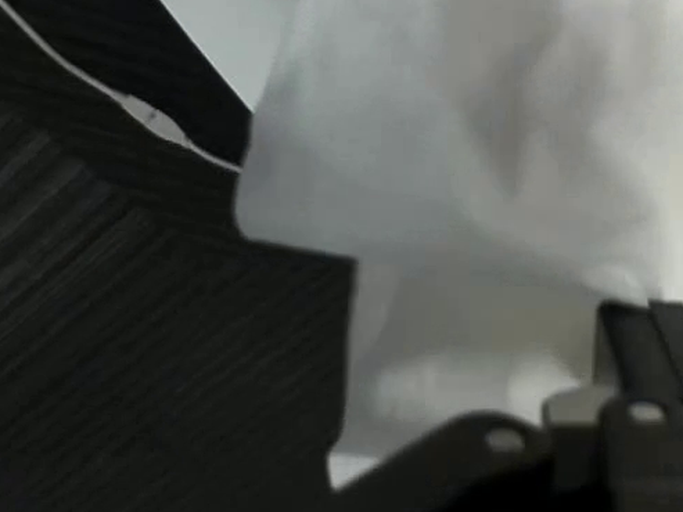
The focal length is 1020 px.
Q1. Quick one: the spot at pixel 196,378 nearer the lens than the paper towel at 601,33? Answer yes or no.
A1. No.

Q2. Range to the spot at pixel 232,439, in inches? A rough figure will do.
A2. 63 in.

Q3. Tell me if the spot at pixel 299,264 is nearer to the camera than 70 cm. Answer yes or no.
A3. No.

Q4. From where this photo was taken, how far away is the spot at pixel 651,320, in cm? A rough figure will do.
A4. 15 cm.

